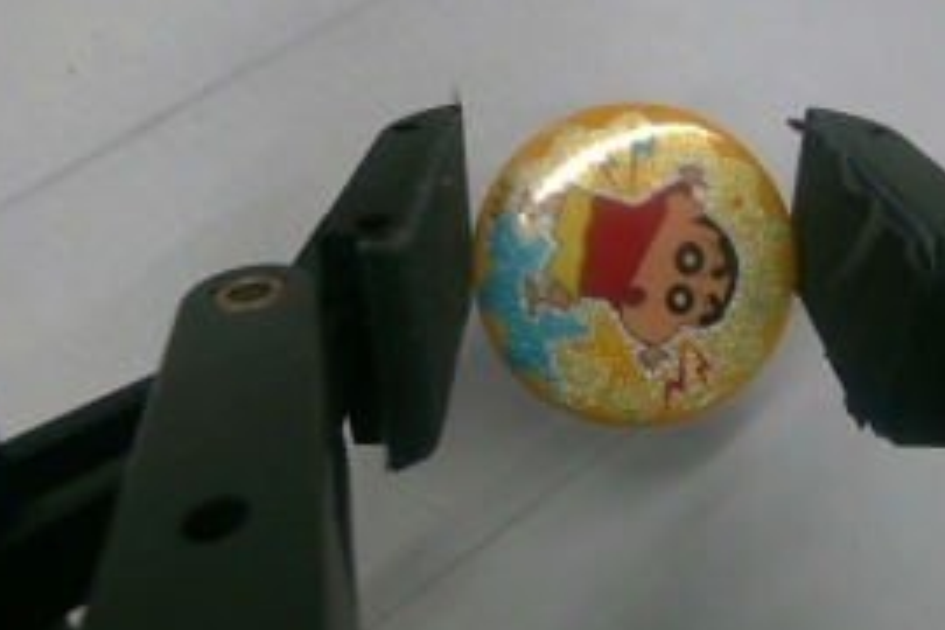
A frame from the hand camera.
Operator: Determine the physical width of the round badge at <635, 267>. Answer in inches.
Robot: 1.6 in.
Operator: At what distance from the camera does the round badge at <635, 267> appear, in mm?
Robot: 95 mm.
